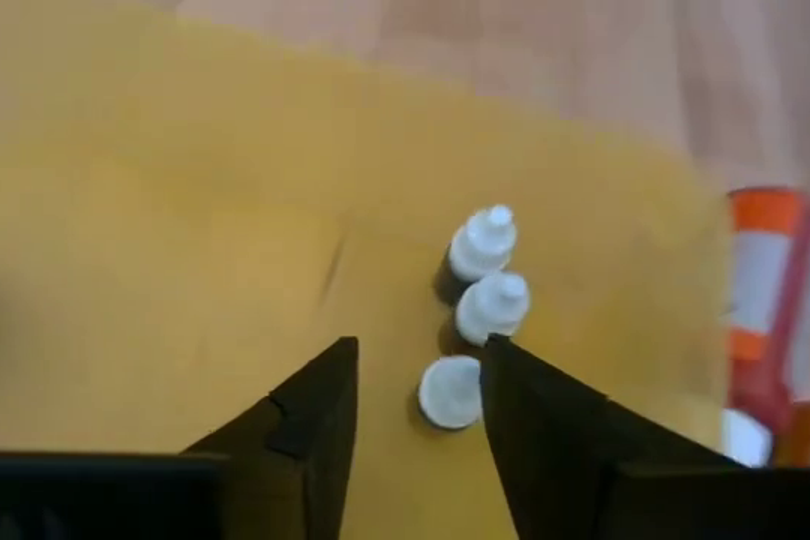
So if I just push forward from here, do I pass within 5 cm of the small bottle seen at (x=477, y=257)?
Yes.
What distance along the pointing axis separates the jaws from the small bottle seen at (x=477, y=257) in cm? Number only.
4.2
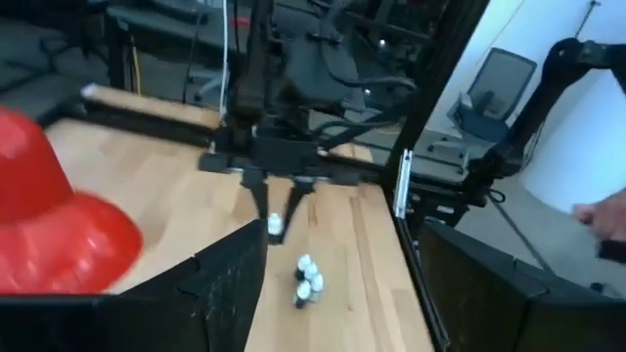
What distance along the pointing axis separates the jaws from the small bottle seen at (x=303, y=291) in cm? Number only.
26.3
